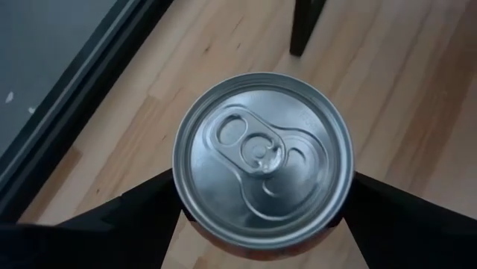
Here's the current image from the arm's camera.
the red can seen at column 262, row 161 camera distance	8.0 centimetres.
